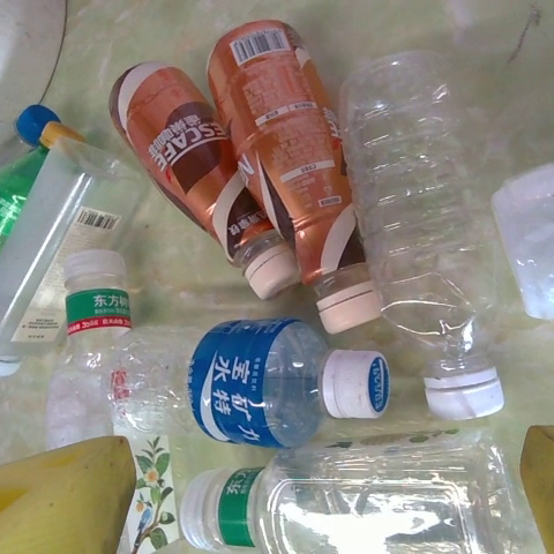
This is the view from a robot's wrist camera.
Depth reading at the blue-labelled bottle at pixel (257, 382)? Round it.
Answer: The blue-labelled bottle at pixel (257, 382) sits about 8 in away.
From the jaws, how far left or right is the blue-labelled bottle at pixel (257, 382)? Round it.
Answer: It's 1 in left.
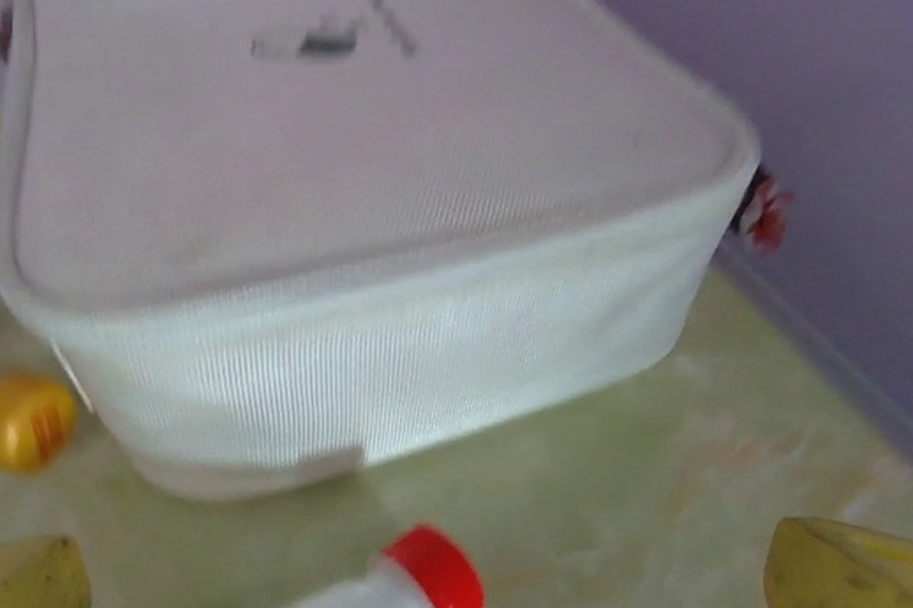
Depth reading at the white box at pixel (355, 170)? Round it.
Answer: The white box at pixel (355, 170) sits about 8 in away.
